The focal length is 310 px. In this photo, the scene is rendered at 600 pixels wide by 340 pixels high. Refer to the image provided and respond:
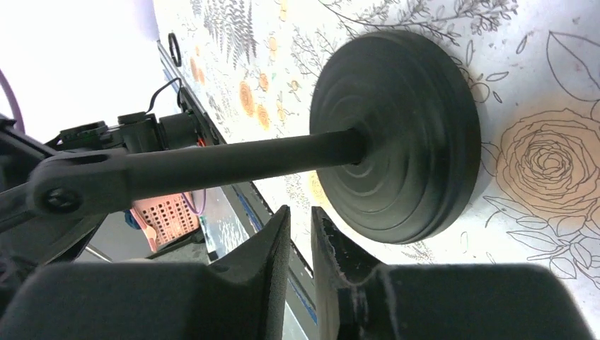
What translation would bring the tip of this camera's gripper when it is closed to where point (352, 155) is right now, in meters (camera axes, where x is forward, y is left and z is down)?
(0.006, -0.026, -0.027)

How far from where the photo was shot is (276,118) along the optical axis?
292 mm

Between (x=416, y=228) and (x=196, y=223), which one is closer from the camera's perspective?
(x=416, y=228)

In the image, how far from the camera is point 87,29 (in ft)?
2.074

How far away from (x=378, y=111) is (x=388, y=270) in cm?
12.1

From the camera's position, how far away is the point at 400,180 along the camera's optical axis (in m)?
0.145

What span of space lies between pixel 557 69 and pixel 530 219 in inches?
2.26

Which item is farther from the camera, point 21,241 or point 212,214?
point 212,214

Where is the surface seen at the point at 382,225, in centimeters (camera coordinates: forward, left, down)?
(16.6, -4.3, 2.8)

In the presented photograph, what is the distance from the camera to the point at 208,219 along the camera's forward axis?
82.6 cm

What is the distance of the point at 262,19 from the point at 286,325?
0.410 m

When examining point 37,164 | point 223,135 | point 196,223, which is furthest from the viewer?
point 196,223

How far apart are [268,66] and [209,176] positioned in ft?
0.593

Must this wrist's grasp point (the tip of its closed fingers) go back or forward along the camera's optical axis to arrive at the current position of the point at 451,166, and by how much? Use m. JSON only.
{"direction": "back", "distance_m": 0.023}

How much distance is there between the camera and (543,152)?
0.363ft

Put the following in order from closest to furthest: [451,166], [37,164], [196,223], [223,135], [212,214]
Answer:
[451,166]
[37,164]
[223,135]
[212,214]
[196,223]

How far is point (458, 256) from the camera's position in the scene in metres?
0.157

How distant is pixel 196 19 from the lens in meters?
0.411

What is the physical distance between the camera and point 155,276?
33 mm

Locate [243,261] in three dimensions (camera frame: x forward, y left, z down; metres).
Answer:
(0.079, 0.015, 0.022)

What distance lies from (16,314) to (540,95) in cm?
14.2

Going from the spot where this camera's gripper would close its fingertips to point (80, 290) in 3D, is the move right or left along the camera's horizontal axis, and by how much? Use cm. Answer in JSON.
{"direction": "left", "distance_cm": 2.3}

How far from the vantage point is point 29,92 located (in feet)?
2.119

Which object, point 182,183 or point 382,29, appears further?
point 382,29

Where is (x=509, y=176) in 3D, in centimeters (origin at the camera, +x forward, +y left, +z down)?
(12.4, -8.4, 0.1)

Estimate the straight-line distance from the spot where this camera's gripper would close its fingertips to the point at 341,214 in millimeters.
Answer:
55

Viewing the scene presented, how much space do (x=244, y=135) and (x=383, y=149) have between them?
0.863 ft
